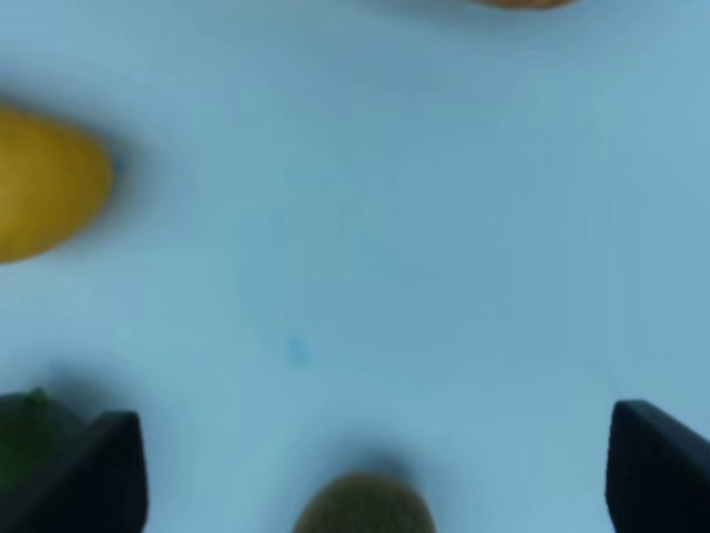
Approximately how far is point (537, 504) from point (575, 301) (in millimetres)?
85

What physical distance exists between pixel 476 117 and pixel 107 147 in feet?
0.486

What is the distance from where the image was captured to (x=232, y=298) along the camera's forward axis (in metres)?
0.268

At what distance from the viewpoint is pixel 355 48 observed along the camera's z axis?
27.1 centimetres

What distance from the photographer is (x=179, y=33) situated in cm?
26.7

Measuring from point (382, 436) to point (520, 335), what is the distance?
7.0 cm

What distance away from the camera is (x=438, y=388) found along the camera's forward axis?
274mm

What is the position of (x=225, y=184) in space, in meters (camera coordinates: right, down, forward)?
(-0.051, -0.035, 0.268)

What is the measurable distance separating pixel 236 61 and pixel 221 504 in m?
0.176

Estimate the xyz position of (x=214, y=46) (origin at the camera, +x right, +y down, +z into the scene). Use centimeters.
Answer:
(-5.6, -9.0, 26.7)

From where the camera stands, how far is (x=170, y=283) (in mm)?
266

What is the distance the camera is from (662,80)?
28.0 cm

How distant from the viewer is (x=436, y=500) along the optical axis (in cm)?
27.4

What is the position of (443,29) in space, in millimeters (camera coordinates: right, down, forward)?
(36, -98, 274)

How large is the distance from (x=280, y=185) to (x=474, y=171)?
80 mm

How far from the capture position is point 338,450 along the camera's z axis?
0.888 feet

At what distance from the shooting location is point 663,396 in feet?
0.919

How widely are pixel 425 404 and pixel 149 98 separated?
165mm
